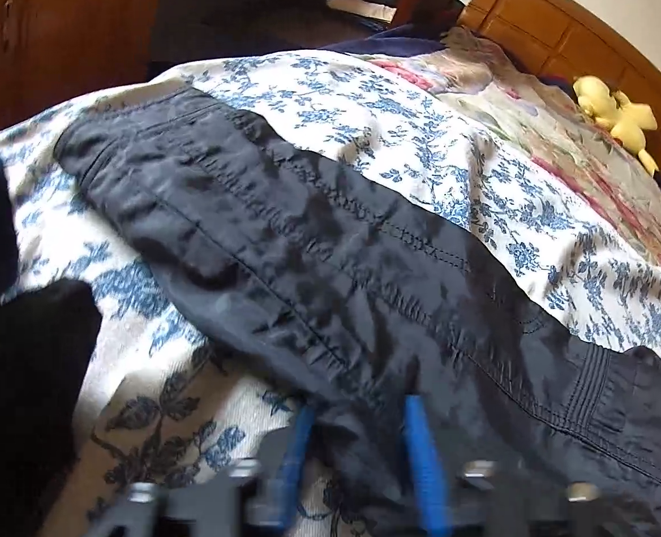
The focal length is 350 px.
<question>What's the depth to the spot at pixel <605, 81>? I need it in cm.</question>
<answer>About 97.9 centimetres</answer>
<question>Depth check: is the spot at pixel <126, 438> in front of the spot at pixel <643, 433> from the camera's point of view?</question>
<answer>Yes</answer>
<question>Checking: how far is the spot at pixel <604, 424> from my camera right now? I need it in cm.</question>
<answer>About 12.4 centimetres</answer>
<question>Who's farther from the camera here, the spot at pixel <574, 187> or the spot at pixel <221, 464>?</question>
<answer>The spot at pixel <574, 187></answer>
